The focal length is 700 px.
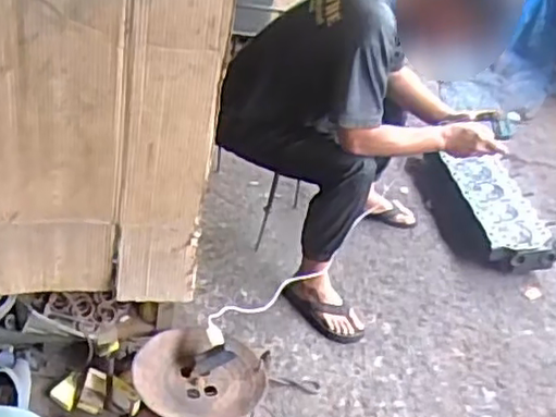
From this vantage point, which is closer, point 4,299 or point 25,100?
point 25,100

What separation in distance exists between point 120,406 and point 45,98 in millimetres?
754

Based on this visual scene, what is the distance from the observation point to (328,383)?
5.706 ft

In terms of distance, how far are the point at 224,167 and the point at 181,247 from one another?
925 millimetres

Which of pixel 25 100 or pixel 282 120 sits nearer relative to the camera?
pixel 25 100

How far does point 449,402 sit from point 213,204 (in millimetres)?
875

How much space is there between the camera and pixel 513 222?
223.4 centimetres

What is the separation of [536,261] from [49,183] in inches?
59.14

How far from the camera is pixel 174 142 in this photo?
4.038 feet

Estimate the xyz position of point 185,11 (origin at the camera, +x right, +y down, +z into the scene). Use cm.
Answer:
(-14.5, -30.3, 108.5)

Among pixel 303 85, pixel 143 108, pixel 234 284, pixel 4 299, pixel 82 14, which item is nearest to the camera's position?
pixel 82 14

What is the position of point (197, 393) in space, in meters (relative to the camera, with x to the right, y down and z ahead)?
(-0.172, 0.394, 1.462)

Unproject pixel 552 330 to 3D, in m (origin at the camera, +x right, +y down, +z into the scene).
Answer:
(0.755, 0.342, 2.047)

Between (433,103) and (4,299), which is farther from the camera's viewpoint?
(433,103)

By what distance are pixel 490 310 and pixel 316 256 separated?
1.872ft

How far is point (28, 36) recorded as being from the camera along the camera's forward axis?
1.018 metres

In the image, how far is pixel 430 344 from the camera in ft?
6.267

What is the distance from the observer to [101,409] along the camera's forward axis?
59.95 inches

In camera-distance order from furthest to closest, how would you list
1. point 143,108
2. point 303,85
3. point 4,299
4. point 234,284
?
point 234,284 > point 303,85 > point 4,299 > point 143,108

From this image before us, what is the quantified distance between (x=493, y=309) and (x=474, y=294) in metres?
0.066

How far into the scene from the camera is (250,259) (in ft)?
6.640

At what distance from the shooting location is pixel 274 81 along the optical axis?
1.674m

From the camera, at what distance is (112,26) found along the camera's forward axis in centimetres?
105.3
